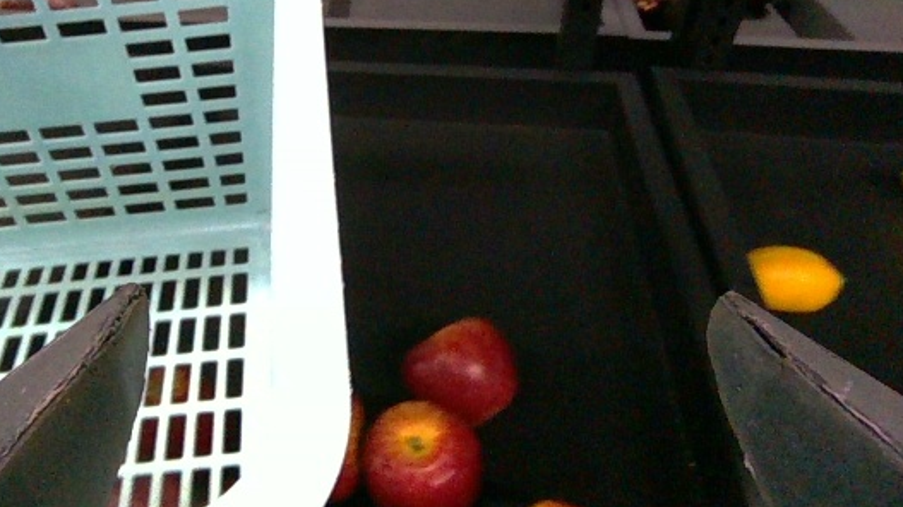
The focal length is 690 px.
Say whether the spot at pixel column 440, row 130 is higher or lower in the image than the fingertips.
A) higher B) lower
A) higher

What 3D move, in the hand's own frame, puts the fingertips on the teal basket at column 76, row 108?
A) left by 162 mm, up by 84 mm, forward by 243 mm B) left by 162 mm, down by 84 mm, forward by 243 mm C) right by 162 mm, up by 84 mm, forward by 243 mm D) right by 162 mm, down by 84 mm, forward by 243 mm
B) left by 162 mm, down by 84 mm, forward by 243 mm

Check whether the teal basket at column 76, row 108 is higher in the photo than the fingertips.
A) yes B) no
A) yes

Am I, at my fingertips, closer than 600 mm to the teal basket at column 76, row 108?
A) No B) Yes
B) Yes

